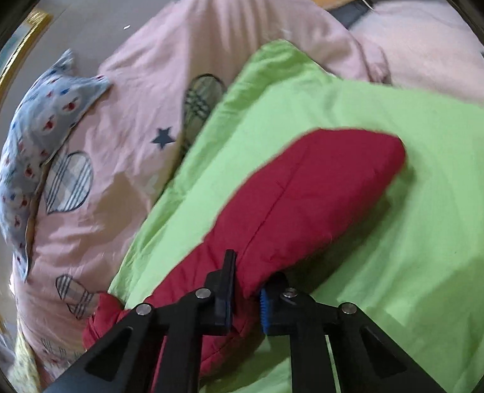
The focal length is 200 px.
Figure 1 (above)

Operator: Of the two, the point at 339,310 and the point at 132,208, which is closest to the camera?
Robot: The point at 339,310.
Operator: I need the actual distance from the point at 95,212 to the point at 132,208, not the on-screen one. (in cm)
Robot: 11.3 centimetres.
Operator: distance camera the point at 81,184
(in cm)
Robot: 39.4 centimetres.
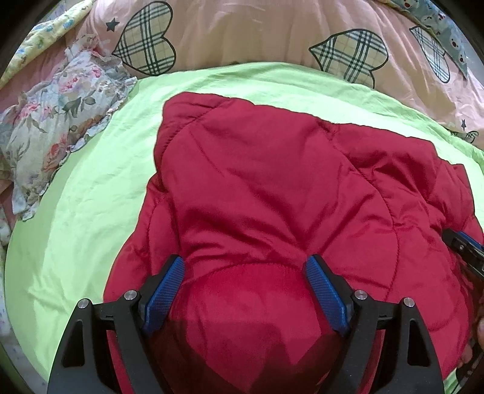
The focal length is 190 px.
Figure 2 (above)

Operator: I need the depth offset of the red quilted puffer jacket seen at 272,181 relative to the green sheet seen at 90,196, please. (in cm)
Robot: -12.5 centimetres.
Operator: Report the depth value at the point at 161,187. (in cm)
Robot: 13.9 centimetres.
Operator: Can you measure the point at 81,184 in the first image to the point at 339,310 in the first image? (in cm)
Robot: 58.3 centimetres.
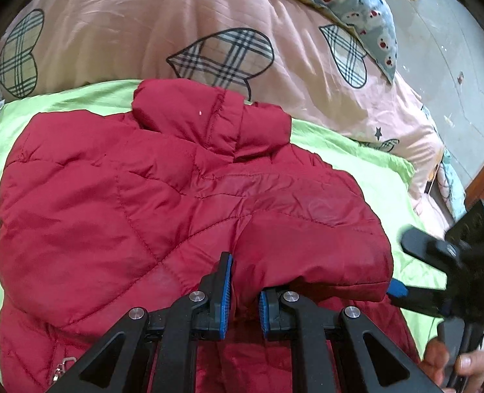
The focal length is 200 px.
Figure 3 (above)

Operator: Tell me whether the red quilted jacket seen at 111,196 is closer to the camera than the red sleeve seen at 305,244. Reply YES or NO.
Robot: NO.
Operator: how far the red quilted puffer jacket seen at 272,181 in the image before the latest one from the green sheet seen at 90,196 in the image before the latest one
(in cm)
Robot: 32.4 centimetres.
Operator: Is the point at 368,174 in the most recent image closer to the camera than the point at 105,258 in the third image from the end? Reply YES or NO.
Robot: YES.
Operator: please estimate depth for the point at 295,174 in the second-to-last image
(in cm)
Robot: 13.3 centimetres.
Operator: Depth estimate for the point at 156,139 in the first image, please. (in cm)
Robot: 44.3 centimetres.
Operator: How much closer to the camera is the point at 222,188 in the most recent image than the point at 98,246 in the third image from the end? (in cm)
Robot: 28.3 centimetres.
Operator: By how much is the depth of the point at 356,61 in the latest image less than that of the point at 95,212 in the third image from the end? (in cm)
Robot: 15.0 centimetres.
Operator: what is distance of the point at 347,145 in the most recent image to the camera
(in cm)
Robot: 33.4 centimetres.
